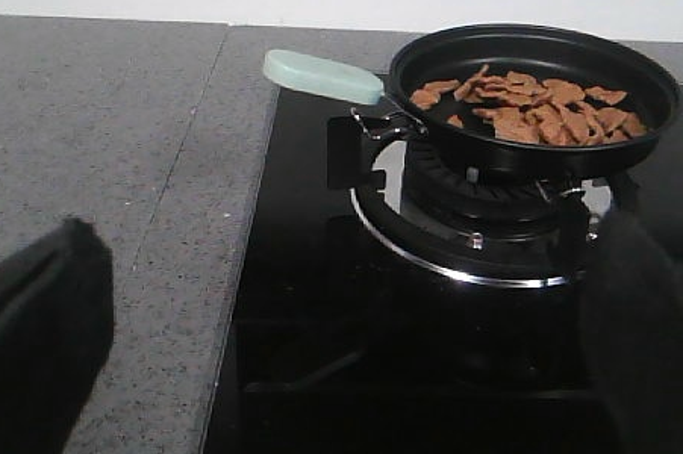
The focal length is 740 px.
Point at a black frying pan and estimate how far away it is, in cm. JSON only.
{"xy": [585, 59], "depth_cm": 48.8}
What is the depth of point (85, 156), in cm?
49.9
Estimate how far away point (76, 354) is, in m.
0.091
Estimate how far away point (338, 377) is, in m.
0.344
